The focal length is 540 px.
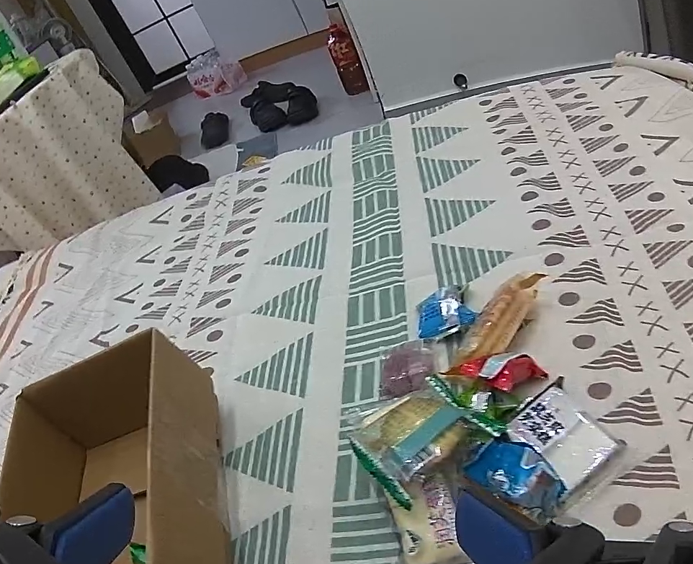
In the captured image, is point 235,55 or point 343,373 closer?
point 343,373

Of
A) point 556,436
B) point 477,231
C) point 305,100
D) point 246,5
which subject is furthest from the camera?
point 246,5

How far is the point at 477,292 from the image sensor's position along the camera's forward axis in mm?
436

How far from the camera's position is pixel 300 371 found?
0.43 meters

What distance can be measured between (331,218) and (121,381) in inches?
11.70

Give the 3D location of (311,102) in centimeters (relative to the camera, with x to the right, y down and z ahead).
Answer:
(-11.9, -68.0, 195.2)

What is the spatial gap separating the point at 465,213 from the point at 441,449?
28.9 cm

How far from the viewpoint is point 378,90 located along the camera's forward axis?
5.508 feet

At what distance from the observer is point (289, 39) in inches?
102.34

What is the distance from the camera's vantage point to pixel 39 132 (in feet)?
2.88

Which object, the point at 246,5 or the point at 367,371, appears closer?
the point at 367,371

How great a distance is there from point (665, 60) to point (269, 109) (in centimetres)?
158.7

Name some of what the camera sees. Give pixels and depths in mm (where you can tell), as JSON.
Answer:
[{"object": "cardboard box", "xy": [163, 448], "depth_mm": 299}, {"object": "green snack", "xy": [138, 557]}]

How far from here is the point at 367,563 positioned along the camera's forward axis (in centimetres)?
29.6

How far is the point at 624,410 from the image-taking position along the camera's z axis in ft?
1.01

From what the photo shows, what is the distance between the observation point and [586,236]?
439 millimetres

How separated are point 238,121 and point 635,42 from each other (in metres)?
1.58

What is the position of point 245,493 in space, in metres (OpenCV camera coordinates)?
(-0.072, 0.151, 0.360)
